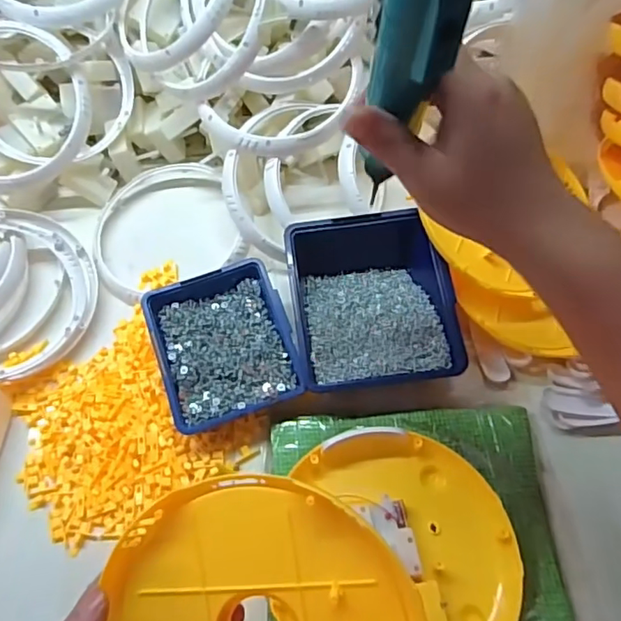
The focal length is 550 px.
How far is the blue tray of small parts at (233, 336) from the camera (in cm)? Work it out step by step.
Edge pixels: (199, 276), (244, 417)
Actual size ≈ 13.8 cm
Size in pixels = √((244 − 199)² + (417 − 276)²) = 148 px
Distance from the camera = focal length × actual size / size in pixels = 550 × 13.8 / 148 = 51.3 cm
